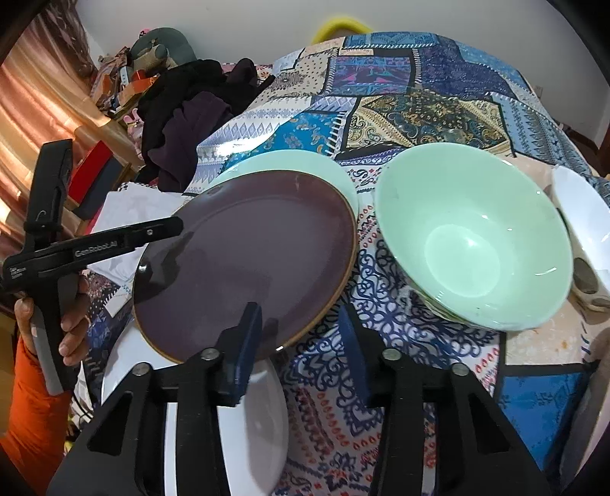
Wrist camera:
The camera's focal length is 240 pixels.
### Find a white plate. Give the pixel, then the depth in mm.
(251, 419), 125 mm

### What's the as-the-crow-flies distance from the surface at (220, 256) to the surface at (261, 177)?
89 mm

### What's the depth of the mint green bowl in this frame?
143 mm

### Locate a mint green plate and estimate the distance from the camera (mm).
(290, 162), 241 mm

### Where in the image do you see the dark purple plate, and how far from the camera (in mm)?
(248, 259), 179 mm

